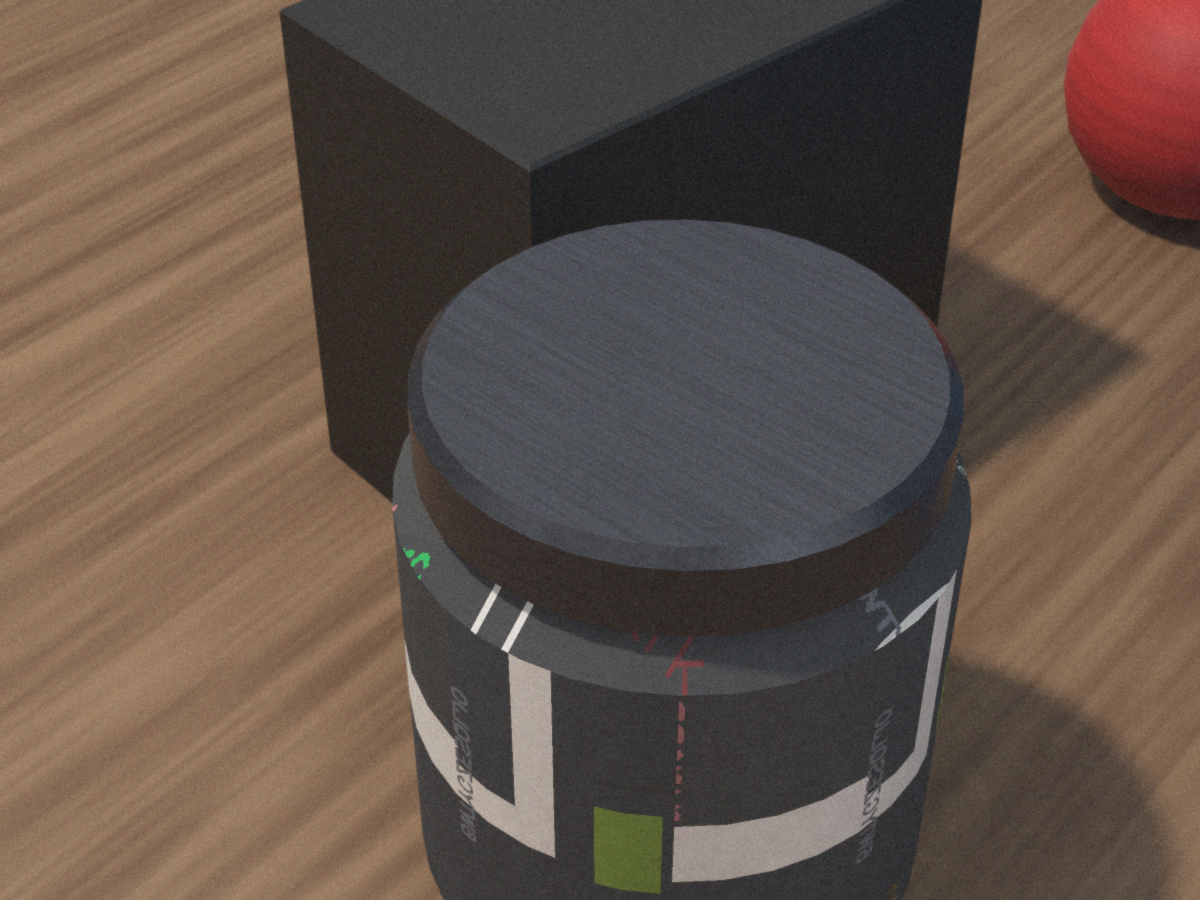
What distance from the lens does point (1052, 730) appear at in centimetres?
33.3

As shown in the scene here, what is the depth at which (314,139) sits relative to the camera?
33.6 cm

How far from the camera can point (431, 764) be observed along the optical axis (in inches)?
10.97

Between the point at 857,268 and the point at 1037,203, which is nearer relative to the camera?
the point at 857,268

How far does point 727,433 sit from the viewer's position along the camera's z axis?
0.244 meters

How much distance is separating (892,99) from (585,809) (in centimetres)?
14.8

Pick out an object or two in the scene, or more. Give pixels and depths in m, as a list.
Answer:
- jar (678, 570): 0.229 m

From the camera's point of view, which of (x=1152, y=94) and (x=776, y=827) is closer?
(x=776, y=827)

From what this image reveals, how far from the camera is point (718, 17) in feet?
1.057

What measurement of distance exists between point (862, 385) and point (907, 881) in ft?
0.293

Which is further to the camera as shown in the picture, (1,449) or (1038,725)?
(1,449)

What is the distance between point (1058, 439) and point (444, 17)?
153 mm

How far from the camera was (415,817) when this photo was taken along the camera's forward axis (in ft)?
1.045

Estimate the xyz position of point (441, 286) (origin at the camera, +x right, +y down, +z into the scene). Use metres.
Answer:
(-0.026, -0.027, 0.324)

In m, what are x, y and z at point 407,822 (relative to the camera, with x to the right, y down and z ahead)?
(-0.031, 0.061, 0.318)

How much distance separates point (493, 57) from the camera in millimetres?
312

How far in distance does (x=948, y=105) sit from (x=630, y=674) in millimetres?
157

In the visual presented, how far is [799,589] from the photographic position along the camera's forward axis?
234 mm
